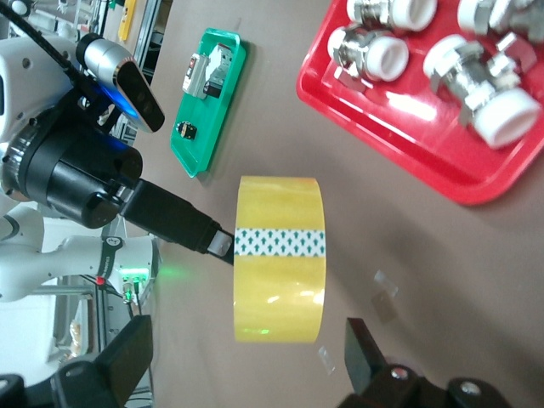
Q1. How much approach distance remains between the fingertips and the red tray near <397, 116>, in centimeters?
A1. 21.6

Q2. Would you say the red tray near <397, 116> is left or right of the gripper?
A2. right

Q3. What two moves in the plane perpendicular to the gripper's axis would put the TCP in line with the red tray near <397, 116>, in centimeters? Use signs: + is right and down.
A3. [15.0, -13.4]

